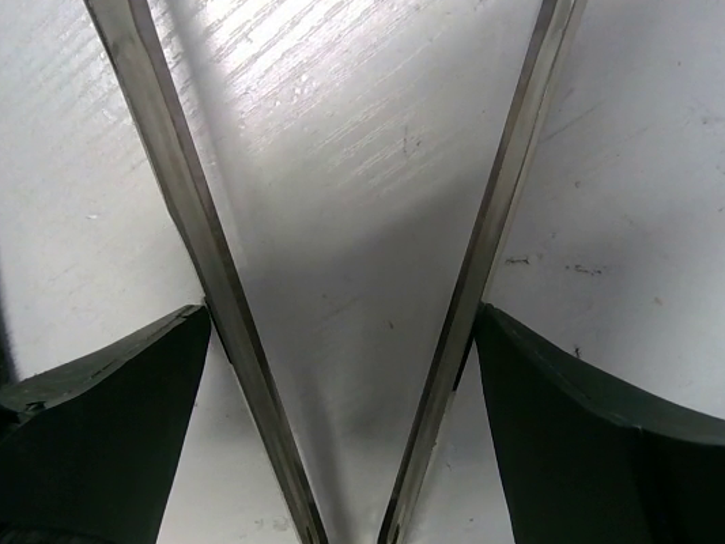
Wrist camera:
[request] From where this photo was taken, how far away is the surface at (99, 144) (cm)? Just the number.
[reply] 13.3
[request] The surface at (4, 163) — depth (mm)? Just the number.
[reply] 136
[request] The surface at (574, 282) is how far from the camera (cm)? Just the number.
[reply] 14.3
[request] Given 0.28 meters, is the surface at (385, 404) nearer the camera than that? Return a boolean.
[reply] True
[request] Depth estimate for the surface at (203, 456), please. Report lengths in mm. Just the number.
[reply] 173
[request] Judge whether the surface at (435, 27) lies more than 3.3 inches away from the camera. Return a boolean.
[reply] True
